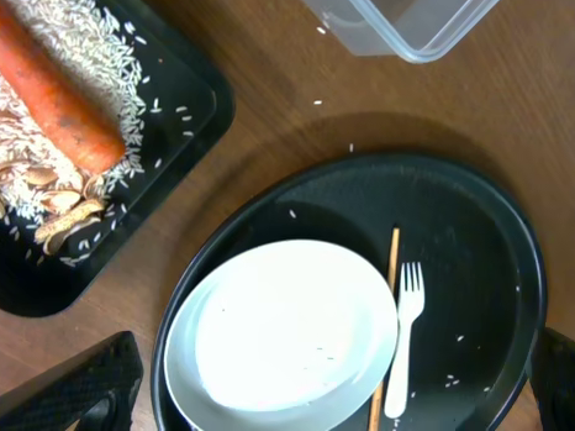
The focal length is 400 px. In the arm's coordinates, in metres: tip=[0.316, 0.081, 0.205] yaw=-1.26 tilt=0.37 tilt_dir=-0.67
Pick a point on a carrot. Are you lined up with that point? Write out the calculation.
Carrot: pixel (72, 122)
Going straight down, the gripper lands at: (246, 185)
Error right in the picture: about -0.099 m
Error up in the picture: about 0.046 m
Picture right, in the arm's axes = (cos(yaw), sin(yaw)) = (cos(-1.26), sin(-1.26)) = (0.306, -0.952)
Picture up, in the arm's axes = (-sin(yaw), cos(yaw)) = (0.952, 0.306)
Move = error right * picture right + error up * picture up = -0.099 * (0.306, -0.952) + 0.046 * (0.952, 0.306) = (0.013, 0.108) m
Goal = tip + move = (0.316, 0.081) + (0.013, 0.108) = (0.329, 0.189) m
Length of the move = sqrt(0.013^2 + 0.108^2) = 0.109 m
Lined up (within 0.02 m)? 0.109 >= 0.02, so no
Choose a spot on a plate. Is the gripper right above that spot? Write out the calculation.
Plate: pixel (283, 331)
Going straight down, the gripper lands at: (246, 185)
Error right in the picture: about 0.024 m
Error up in the picture: about -0.124 m
Picture right, in the arm's axes = (cos(yaw), sin(yaw)) = (cos(-1.26), sin(-1.26)) = (0.306, -0.952)
Picture up, in the arm's axes = (-sin(yaw), cos(yaw)) = (0.952, 0.306)
Move = error right * picture right + error up * picture up = 0.024 * (0.306, -0.952) + (-0.124) * (0.952, 0.306) = (-0.111, -0.061) m
Goal = tip + move = (0.316, 0.081) + (-0.111, -0.061) = (0.205, 0.020) m
Length of the move = sqrt((-0.111)^2 + (-0.061)^2) = 0.127 m
Lined up (within 0.02 m)? 0.127 >= 0.02, so no
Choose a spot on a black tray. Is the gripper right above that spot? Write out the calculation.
Black tray: pixel (31, 289)
Going straight down, the gripper lands at: (246, 185)
Error right in the picture: about -0.142 m
Error up in the picture: about -0.060 m
Picture right, in the arm's axes = (cos(yaw), sin(yaw)) = (cos(-1.26), sin(-1.26)) = (0.306, -0.952)
Picture up, in the arm's axes = (-sin(yaw), cos(yaw)) = (0.952, 0.306)
Move = error right * picture right + error up * picture up = -0.142 * (0.306, -0.952) + (-0.060) * (0.952, 0.306) = (-0.101, 0.117) m
Goal = tip + move = (0.316, 0.081) + (-0.101, 0.117) = (0.215, 0.198) m
Length of the move = sqrt((-0.101)^2 + 0.117^2) = 0.155 m
Lined up (within 0.02 m)? 0.155 >= 0.02, so no
